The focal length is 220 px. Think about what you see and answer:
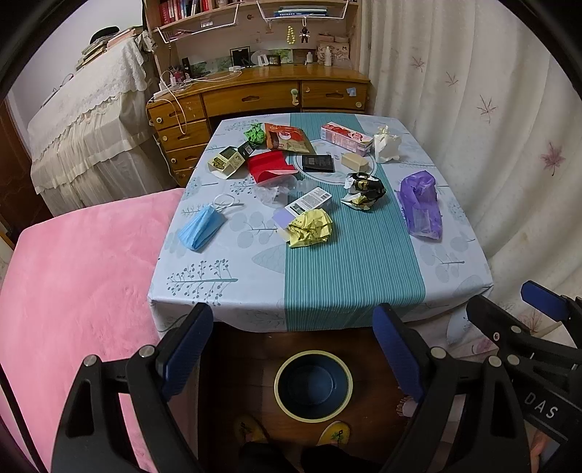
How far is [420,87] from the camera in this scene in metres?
0.50

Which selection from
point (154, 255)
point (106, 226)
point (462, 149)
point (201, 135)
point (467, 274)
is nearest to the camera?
point (467, 274)

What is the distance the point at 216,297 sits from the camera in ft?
1.05

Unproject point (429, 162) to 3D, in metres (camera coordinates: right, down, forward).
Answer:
(0.387, -0.233, 0.504)

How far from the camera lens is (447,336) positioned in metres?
0.43

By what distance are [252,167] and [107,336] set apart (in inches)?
22.32

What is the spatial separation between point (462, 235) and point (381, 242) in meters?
0.20

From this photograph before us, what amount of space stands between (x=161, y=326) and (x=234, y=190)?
12.50 inches

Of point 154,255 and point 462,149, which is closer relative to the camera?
point 462,149

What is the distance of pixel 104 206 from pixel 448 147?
1.20 meters

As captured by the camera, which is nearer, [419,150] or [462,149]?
[462,149]

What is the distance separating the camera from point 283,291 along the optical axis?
1.065 ft

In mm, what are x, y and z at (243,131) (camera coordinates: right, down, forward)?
(-141, -347, 611)

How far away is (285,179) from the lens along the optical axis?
40.8cm

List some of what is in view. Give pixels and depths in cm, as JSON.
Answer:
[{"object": "table", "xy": [349, 269], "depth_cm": 34.1}, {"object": "crumpled yellow paper", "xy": [311, 228], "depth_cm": 33.5}, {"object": "bin", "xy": [313, 385], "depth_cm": 76.2}]

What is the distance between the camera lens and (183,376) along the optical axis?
0.08 m

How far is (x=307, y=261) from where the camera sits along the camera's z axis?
1.156 feet

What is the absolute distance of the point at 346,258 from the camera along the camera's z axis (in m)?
0.35
